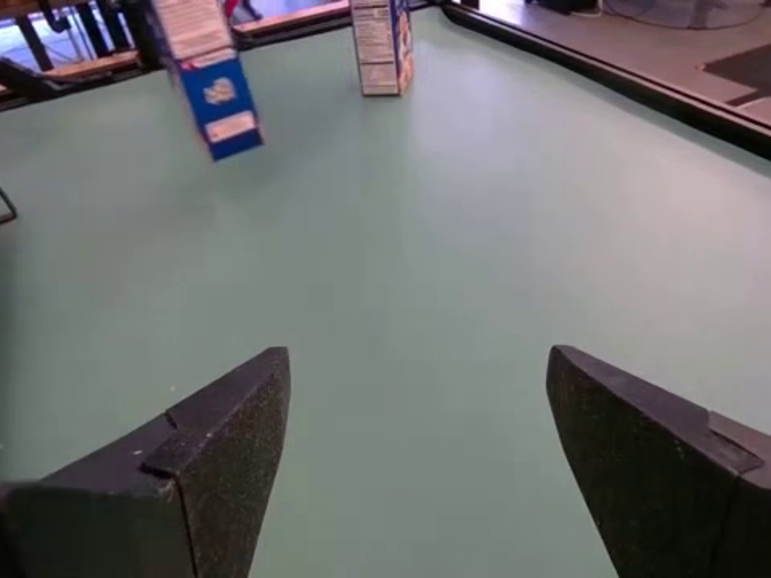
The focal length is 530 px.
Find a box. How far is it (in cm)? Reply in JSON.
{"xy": [187, 61], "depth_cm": 34.3}
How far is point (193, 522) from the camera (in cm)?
6.3
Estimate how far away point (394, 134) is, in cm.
48.0
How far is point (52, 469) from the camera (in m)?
0.260
